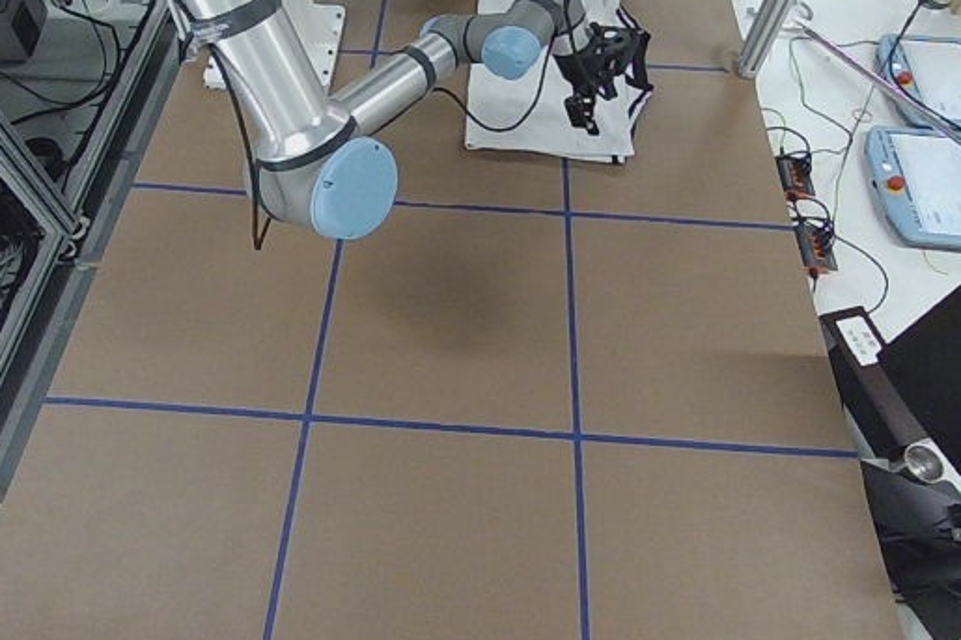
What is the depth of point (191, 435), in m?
1.007
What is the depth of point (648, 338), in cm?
109.7
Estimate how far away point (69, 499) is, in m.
0.956
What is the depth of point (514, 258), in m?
1.185
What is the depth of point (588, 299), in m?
1.140
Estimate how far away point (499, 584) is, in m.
0.896
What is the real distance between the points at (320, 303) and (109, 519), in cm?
42.0
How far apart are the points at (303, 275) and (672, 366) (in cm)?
61.5
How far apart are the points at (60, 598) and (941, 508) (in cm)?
122.7
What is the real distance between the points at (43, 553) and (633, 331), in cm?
90.0
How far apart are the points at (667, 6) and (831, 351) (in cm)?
85.5
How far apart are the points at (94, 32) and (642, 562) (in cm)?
257.5
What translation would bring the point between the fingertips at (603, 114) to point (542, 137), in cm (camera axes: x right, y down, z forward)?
-9.6, 2.8, 9.4
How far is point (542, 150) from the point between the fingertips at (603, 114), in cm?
13.9
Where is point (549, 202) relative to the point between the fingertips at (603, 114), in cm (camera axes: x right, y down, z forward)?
-9.3, 15.6, 2.4
